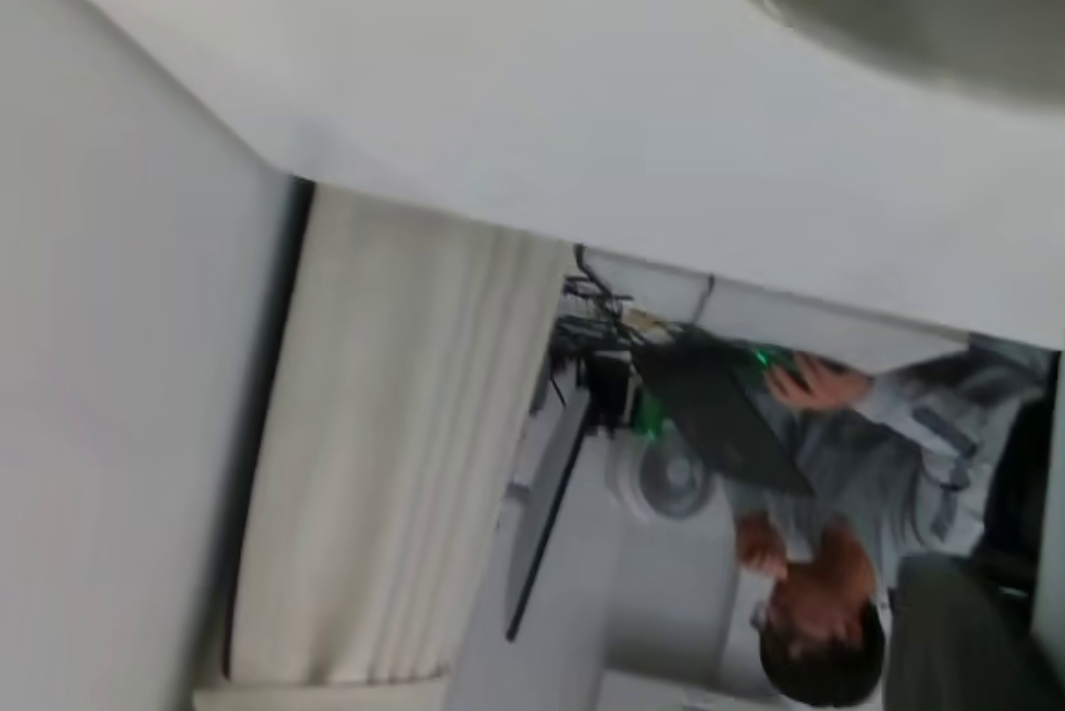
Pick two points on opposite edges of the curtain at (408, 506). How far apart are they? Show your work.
True size ≈ 18.8 cm
Edges: (257, 470), (493, 526)
Apparent size = √((493 - 257)² + (526 - 470)²) = 243 px
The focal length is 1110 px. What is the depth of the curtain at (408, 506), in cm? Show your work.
Depth = focal length × true size / apparent size = 1110 × 18.8 / 243 = 85.9 cm
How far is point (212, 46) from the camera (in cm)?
51.0
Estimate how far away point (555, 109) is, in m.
0.478
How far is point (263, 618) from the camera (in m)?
0.799
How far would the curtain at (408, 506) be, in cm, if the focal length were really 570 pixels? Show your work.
Depth = focal length × true size / apparent size = 570 × 18.8 / 243 = 44.1 cm
